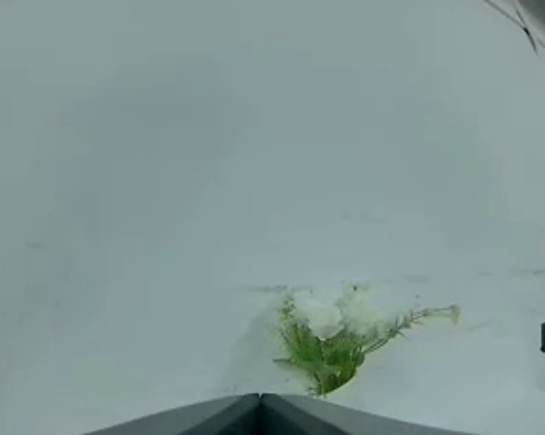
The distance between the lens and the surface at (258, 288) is 431 millimetres.
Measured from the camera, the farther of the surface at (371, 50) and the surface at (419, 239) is the surface at (371, 50).
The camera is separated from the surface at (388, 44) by 647 millimetres.
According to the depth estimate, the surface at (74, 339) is 343 millimetres from the camera.
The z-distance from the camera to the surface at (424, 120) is 615 millimetres.
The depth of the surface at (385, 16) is 676 millimetres.
